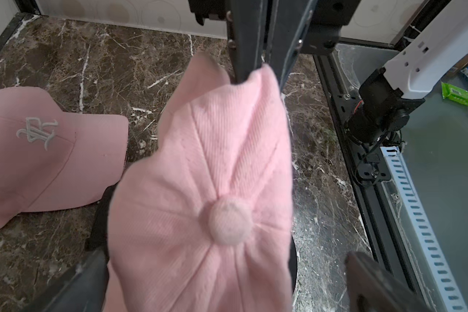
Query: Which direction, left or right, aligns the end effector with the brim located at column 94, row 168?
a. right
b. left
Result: b
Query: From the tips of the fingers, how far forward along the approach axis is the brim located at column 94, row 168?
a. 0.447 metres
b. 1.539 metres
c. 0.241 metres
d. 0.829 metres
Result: c
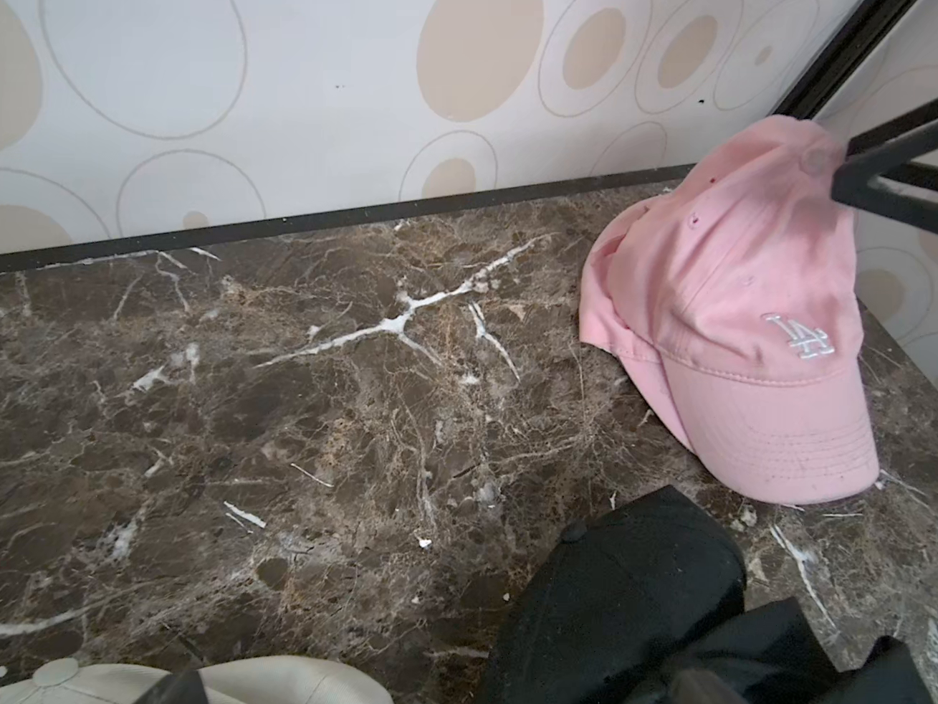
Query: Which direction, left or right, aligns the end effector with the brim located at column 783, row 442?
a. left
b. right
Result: b
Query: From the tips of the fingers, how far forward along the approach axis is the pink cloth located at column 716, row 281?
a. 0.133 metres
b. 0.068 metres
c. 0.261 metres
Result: c
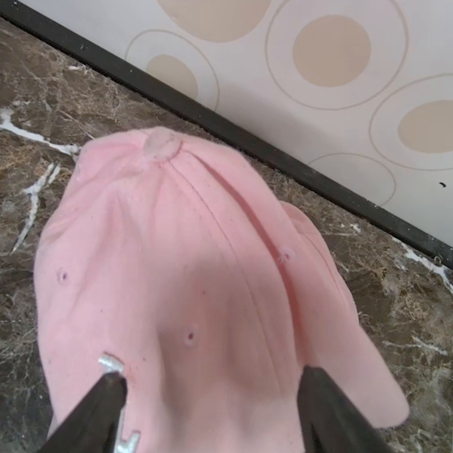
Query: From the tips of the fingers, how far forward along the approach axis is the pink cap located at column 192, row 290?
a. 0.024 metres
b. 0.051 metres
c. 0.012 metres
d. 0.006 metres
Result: a
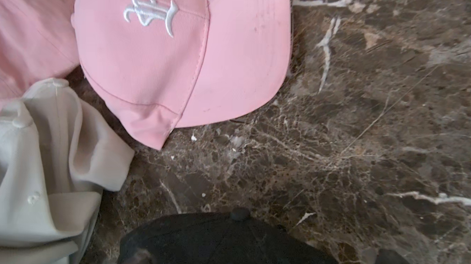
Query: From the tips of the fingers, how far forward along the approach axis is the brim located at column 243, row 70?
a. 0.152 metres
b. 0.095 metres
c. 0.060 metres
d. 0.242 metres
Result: a
